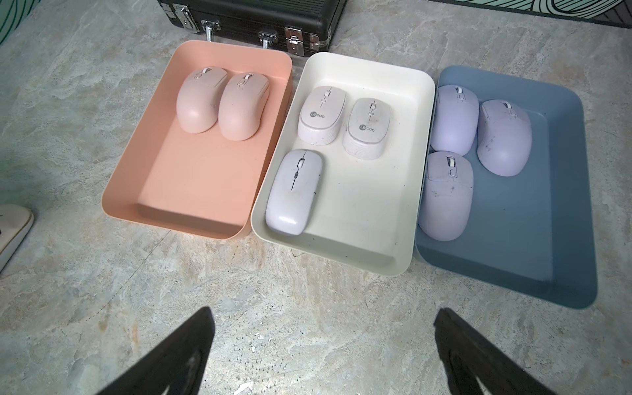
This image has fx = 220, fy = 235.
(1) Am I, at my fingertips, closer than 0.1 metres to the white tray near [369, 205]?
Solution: No.
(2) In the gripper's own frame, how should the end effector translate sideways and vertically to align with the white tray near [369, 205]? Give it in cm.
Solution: Right: 6.7 centimetres, down: 5.8 centimetres.
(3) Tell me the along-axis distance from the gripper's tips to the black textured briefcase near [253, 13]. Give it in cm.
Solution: About 36.0 centimetres.
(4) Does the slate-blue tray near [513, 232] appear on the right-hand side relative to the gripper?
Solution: Yes.
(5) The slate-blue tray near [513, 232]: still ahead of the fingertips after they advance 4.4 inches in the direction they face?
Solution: Yes.
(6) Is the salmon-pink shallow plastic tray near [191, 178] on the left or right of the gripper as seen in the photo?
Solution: Left.
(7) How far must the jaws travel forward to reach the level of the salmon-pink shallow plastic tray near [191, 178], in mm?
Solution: About 236 millimetres.
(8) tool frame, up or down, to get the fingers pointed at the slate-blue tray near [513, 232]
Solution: Down.
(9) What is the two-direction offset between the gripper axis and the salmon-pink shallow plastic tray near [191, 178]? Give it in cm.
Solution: Left: 18.8 centimetres, down: 3.5 centimetres.
